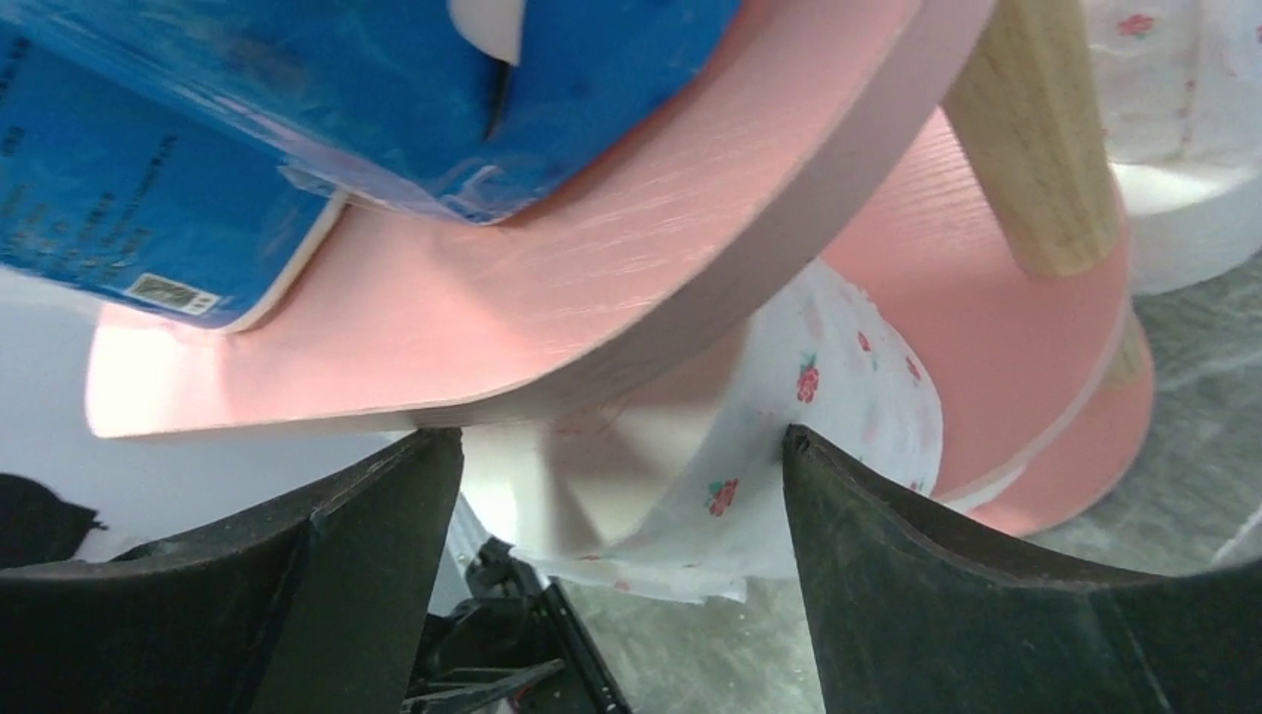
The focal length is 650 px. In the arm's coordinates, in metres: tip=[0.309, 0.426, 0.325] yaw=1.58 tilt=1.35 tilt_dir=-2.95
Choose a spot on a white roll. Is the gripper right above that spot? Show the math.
White roll: at (628, 494)
Going straight down, the gripper lands at: (617, 434)
Gap right in the image ≈ 0.008 m
Gap up in the image ≈ -0.015 m
Image right, in the arm's axes = (cos(yaw), sin(yaw)) = (cos(1.58), sin(1.58)) = (-0.009, 1.000)
Image up, in the arm's axes = (-sin(yaw), cos(yaw)) = (-1.000, -0.009)
Move = gap right · image right + gap up · image up = 0.008 · (-0.009, 1.000) + (-0.015) · (-1.000, -0.009) = (0.015, 0.008) m
Goal = tip + move = (0.309, 0.426) + (0.015, 0.008) = (0.324, 0.434) m
Distance to move = √(0.015² + 0.008²) = 0.017 m
Lined up (within 0.02 m)? 0.017 < 0.02, so yes
